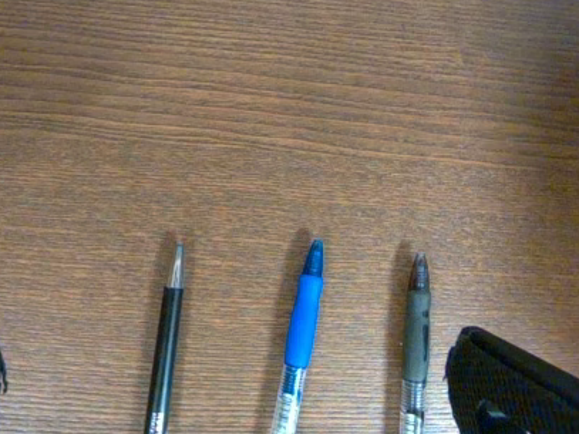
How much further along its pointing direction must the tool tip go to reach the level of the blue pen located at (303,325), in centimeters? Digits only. 8.8
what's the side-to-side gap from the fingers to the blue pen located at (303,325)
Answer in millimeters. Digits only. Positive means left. -32
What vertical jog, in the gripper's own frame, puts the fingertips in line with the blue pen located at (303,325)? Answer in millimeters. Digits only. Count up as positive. -73
